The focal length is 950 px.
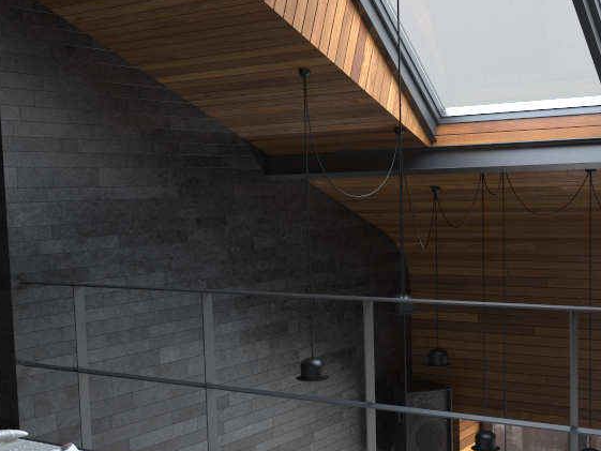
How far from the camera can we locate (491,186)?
7098mm

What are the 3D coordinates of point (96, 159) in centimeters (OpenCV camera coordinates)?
(-126, -41, 595)

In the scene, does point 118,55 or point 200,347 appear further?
point 200,347

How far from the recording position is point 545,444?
8953 mm

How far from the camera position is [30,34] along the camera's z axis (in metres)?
5.55

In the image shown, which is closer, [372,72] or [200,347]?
[372,72]

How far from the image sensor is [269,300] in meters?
7.36

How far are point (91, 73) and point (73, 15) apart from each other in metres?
0.38

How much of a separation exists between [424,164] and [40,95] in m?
2.59

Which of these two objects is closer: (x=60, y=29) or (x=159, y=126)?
(x=60, y=29)

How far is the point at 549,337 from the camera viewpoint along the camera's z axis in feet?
27.6

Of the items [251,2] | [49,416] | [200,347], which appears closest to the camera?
[251,2]

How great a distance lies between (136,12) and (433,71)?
6.58 feet

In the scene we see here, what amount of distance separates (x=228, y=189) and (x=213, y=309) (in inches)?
34.8

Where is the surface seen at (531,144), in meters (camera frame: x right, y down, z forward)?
(1.50, -0.53, 6.17)

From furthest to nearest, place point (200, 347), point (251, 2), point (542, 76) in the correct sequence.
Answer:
1. point (200, 347)
2. point (542, 76)
3. point (251, 2)

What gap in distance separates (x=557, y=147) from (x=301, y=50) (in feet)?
5.86

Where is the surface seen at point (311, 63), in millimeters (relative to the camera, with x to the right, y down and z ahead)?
(65, -952, 5686)

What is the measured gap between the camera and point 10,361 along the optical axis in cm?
545

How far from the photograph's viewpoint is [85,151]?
5.87 m

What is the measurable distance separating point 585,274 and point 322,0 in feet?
12.8

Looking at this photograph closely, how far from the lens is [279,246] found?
747 cm

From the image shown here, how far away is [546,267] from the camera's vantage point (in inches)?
328
